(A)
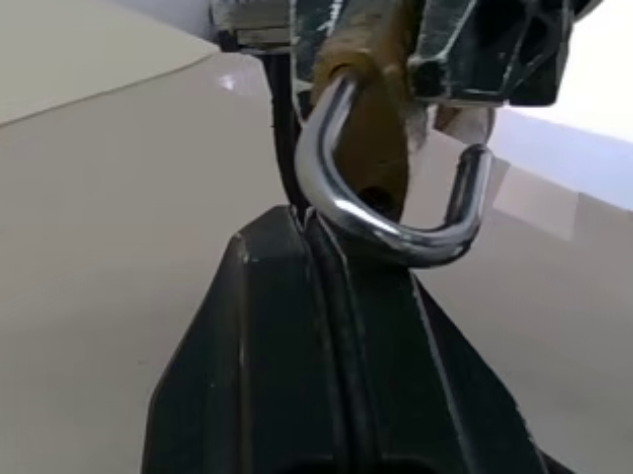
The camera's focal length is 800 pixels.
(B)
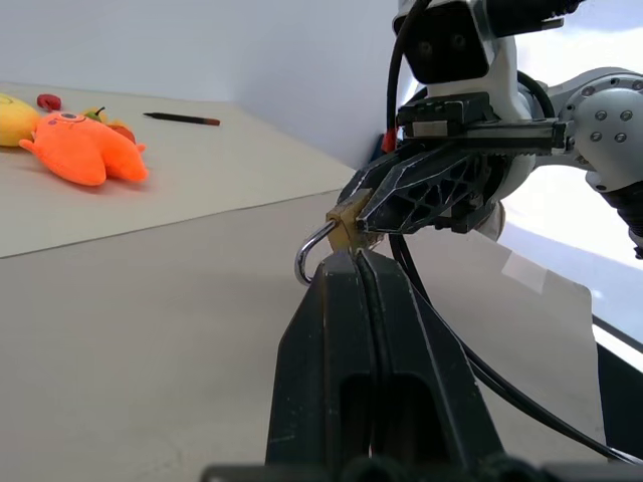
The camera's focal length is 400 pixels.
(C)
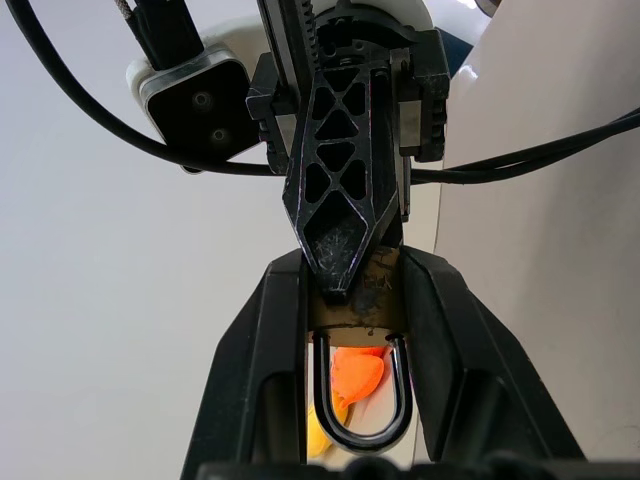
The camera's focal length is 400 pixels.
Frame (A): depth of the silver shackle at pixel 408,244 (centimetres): 7.6
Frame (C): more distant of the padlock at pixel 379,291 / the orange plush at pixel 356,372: orange plush
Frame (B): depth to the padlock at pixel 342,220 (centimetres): 13.5
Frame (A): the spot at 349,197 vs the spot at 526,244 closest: spot at 349,197
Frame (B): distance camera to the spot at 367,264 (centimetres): 8.3
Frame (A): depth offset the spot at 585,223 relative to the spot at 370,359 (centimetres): 53.5
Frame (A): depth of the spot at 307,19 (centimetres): 11.5
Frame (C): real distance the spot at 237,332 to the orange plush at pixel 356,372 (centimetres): 40.1
